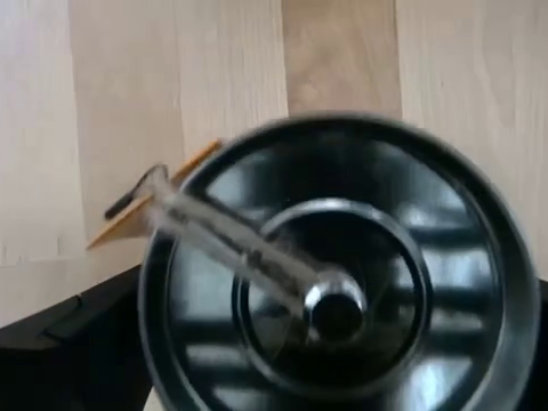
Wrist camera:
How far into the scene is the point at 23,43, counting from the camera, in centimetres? approx. 16.4 centimetres
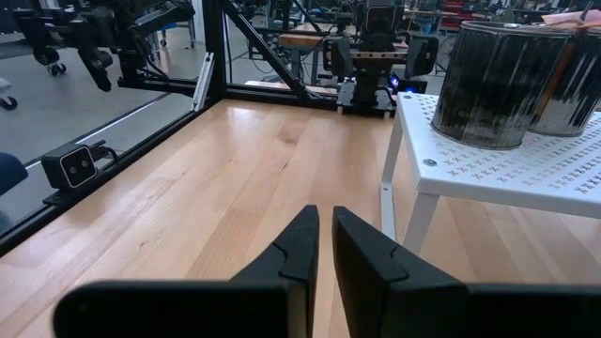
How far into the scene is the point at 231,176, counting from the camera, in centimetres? approx. 44.8 centimetres
